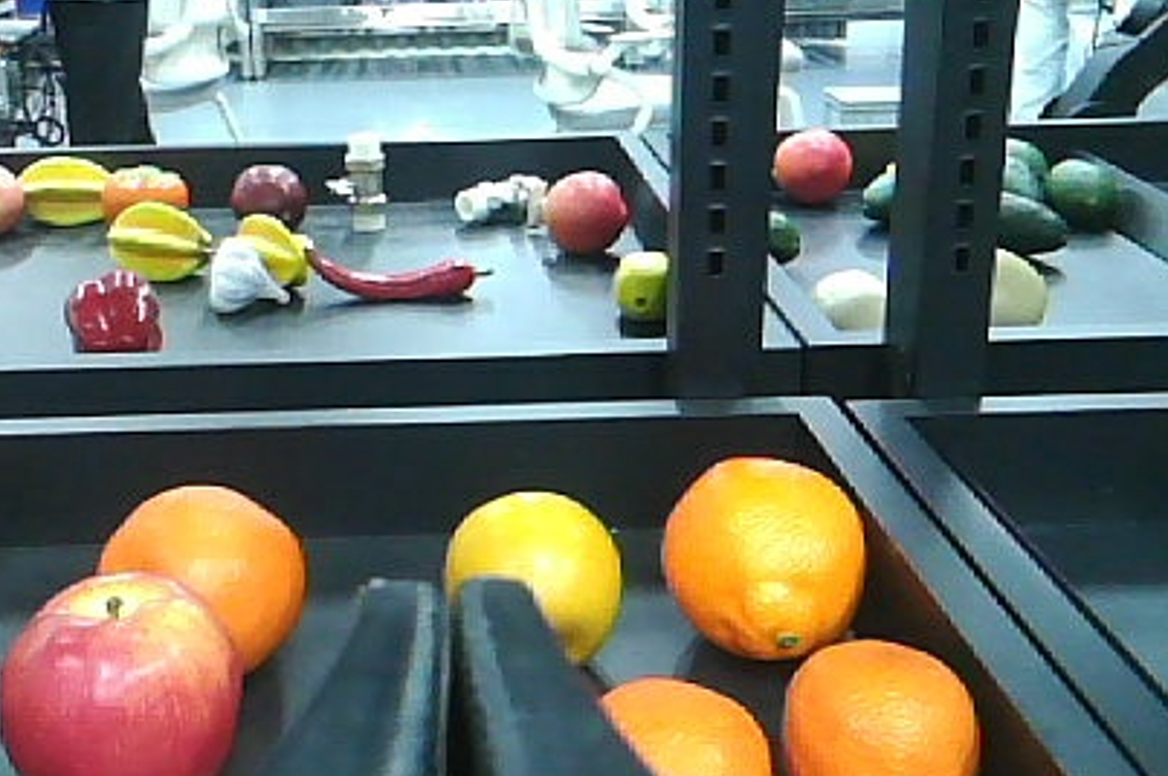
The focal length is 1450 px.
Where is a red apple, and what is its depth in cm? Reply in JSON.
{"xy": [123, 679], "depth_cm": 57.1}
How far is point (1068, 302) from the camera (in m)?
1.28
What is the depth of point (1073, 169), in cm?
148.7
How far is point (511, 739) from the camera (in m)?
0.09
